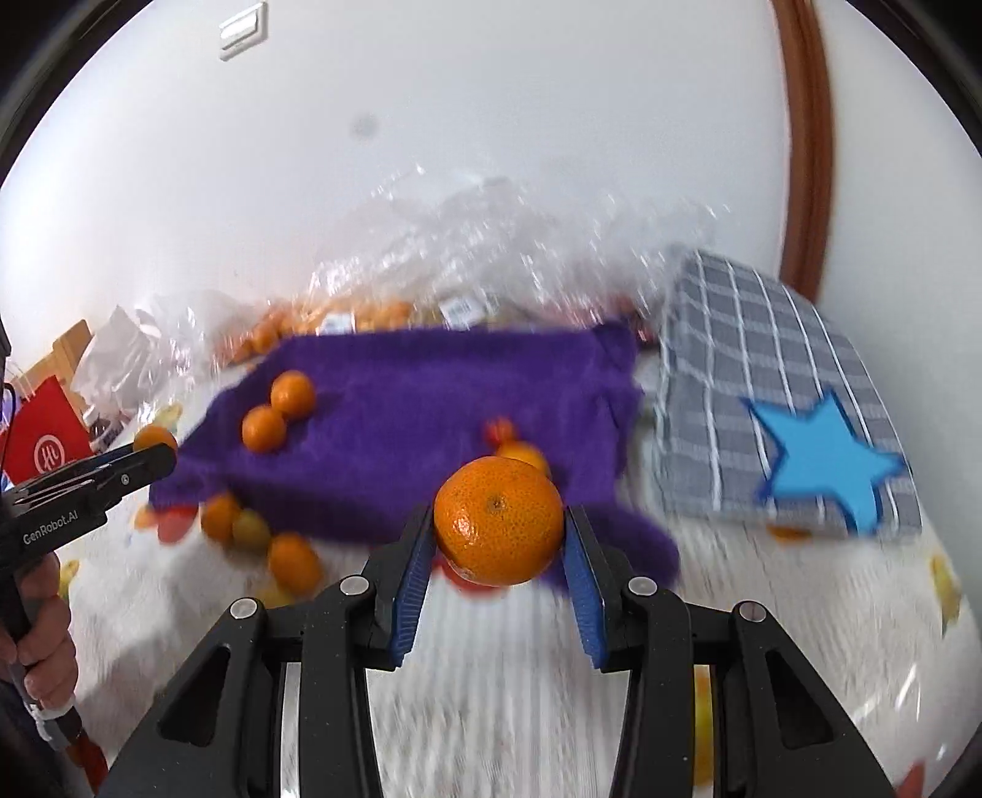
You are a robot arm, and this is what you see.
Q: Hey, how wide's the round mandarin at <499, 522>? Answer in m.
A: I'd put it at 0.039 m.
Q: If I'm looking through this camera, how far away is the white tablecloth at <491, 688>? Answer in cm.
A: Estimated at 14.0 cm.
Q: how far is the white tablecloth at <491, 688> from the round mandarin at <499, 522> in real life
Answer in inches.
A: Close to 4.0 in.
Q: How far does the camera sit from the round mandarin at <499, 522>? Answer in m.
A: That's 0.103 m.
